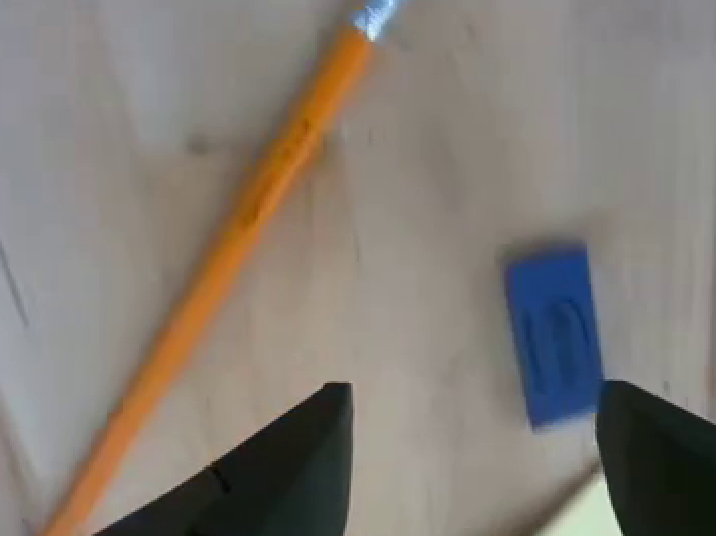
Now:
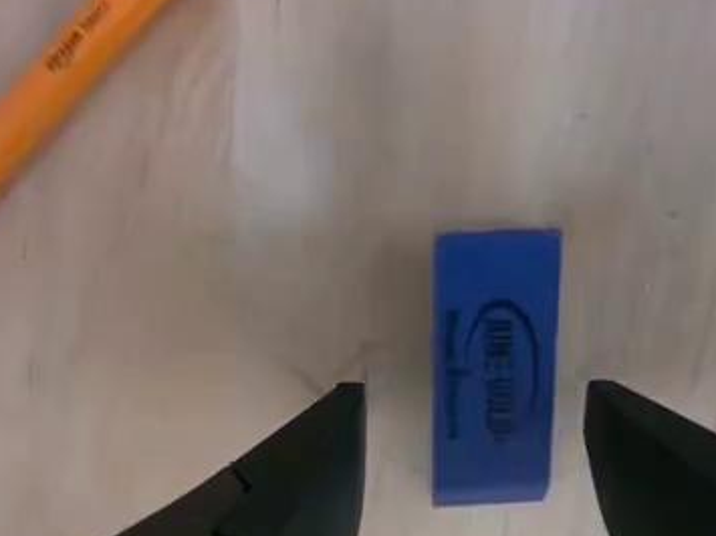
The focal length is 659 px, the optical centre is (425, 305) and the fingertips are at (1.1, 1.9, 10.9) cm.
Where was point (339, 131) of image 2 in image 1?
[426, 216]
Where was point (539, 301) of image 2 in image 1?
[580, 292]
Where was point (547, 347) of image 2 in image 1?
[590, 319]
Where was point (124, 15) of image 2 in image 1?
[286, 183]
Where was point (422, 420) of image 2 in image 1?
[515, 383]
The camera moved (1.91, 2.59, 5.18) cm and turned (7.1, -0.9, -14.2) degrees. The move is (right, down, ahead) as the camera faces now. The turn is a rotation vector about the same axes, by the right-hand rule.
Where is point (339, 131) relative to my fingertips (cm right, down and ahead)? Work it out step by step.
In image 1: (426, 216)
Lens distortion: small
Without the rotation = (426, 216) rotated by (-7.1, 0.9, 14.2) degrees = (448, 302)
Parallax in y = 302 - 131 = 171 px
Pixels from centre = 302 - 305 = -3 px
Depth = (focal length * move down - pixels from centre * move ahead) / parallax = (659 * 2.59 - (-3) * 5.18) / 171 = (1706.81 - (-15.54)) / 171 = 1722.35 / 171 = 10.1 cm
Right of the camera = (x - centre x) * depth / focal length = (339 - 425) * 10.1 / 659 = -1.3 cm
Down from the camera = (y - centre y) * depth / focal length = (131 - 305) * 10.1 / 659 = -2.7 cm
Offset = (right, down, depth) - fingertips = (-1.3, -2.7, 10.1) - (1.1, 1.9, 10.9) = (-2.4, -4.6, -0.8) cm
Between the fingers? no
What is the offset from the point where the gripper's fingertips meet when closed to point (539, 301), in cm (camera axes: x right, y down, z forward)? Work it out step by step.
In image 1: (580, 292)
Lens distortion: small
Without the rotation = (580, 292) rotated by (-7.1, 0.9, 14.2) degrees = (581, 414)
Parallax in y = 414 - 301 = 113 px
Pixels from centre = 414 - 305 = 109 px
Depth = (focal length * move down - pixels from centre * move ahead) / parallax = (659 * 2.59 - 109 * 5.18) / 113 = (1706.81 - 564.62) / 113 = 1142.19 / 113 = 10.1 cm
Right of the camera = (x - centre x) * depth / focal length = (539 - 425) * 10.1 / 659 = 1.7 cm
Down from the camera = (y - centre y) * depth / focal length = (301 - 305) * 10.1 / 659 = -0.1 cm
Offset = (right, down, depth) - fingertips = (1.7, -0.1, 10.1) - (1.1, 1.9, 10.9) = (0.6, -2.0, -0.8) cm
Between the fingers? no
